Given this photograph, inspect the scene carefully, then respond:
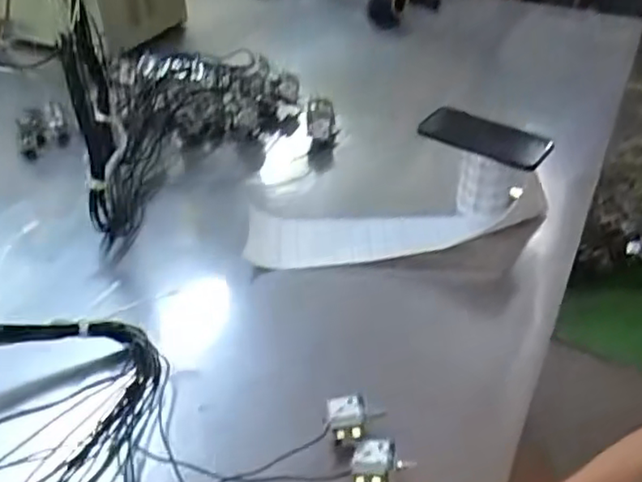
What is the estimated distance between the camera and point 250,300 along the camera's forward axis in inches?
30.45

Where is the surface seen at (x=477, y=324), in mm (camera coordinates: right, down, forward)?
(185, 98, 764)

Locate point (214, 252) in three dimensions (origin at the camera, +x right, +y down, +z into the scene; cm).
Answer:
(-15.6, 1.7, 94.6)

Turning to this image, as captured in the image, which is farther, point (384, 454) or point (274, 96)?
point (274, 96)

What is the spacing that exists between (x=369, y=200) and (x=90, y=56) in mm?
595

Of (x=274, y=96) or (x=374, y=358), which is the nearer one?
(x=374, y=358)

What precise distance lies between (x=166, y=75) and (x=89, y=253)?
1.404 feet

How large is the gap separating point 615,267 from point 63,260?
1.584 metres

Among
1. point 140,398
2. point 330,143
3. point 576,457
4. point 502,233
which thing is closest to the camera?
point 140,398

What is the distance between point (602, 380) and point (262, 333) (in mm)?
1287

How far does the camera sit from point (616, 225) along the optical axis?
1975 millimetres

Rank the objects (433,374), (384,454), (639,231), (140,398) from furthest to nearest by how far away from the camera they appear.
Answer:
(639,231)
(433,374)
(140,398)
(384,454)

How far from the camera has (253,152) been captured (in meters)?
1.101

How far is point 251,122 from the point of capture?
3.607ft

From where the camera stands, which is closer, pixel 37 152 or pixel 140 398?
pixel 140 398

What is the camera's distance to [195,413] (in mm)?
640

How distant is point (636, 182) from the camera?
212.4 centimetres

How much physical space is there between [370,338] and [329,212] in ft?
1.473

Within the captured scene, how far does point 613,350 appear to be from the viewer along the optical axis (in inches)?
68.67

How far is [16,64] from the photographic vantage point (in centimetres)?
130.1

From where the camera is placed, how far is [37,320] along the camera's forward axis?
33.84 inches

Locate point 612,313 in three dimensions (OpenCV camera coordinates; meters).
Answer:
(0.809, 0.201, 1.796)

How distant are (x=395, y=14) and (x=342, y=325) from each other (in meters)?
0.947
